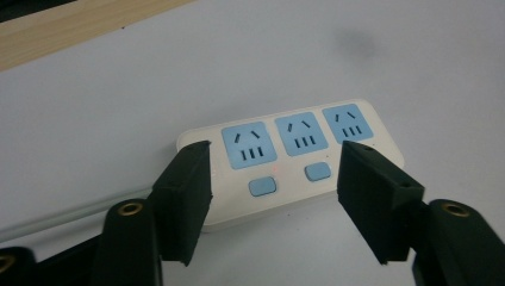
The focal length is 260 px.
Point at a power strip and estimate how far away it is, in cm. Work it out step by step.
Location: (275, 151)
Edges: (278, 113), (305, 201)
Apparent size = √((305 − 278)² + (201 − 113)²) = 92 px
Actual size ≈ 7.0 cm
Distance = focal length × actual size ÷ apparent size = 260 × 7.0 ÷ 92 = 19.8 cm
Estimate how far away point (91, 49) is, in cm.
24.8
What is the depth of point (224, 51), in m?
0.268
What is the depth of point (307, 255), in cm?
18.8
